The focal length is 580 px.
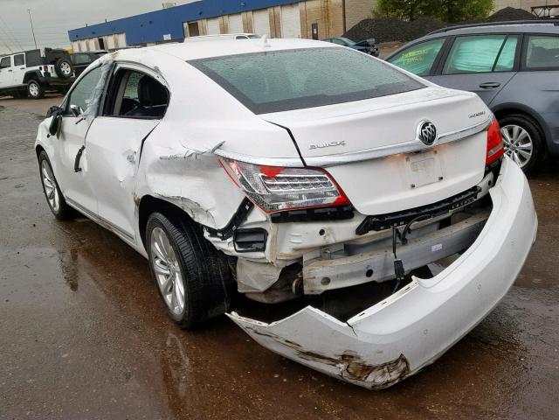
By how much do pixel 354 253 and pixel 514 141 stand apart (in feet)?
13.7

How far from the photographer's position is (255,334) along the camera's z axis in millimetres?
2744

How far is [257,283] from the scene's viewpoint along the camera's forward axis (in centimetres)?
285

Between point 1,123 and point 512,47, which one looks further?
point 1,123

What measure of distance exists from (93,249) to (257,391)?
9.26 ft

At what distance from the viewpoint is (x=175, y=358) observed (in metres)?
3.27

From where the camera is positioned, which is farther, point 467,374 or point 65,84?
point 65,84

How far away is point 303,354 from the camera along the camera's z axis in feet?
8.66

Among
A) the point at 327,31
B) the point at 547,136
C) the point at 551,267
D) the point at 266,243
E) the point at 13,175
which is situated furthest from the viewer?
the point at 327,31

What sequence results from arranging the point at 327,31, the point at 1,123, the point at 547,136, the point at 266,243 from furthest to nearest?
1. the point at 327,31
2. the point at 1,123
3. the point at 547,136
4. the point at 266,243

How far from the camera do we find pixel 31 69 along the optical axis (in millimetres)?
23375

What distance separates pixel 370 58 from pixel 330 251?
1.83 m

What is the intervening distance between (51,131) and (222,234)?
9.47 ft

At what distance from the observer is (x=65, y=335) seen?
3.63 meters

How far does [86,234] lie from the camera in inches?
222

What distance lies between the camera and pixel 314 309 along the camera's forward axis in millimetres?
2459

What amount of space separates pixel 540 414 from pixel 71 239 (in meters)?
4.37

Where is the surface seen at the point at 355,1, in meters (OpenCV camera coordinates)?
(5.91, -16.29, 45.22)

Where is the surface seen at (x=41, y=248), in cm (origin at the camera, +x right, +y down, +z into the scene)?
(-221, 35, 537)

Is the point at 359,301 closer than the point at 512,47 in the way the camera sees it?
Yes

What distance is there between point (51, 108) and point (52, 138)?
28cm

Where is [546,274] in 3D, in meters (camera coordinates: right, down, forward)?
(1.83, 0.44, 3.96)

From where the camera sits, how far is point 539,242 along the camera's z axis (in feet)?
14.9
